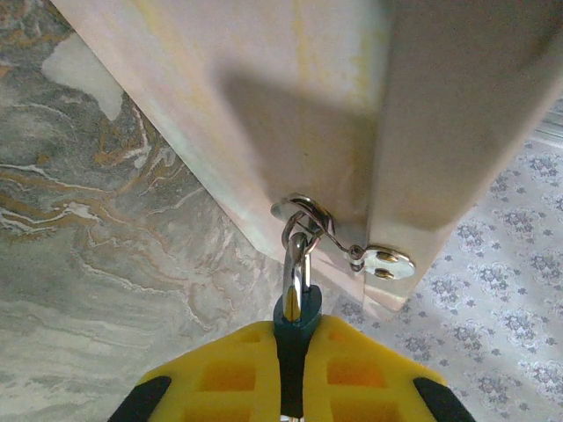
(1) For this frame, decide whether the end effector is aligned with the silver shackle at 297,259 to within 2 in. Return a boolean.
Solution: True
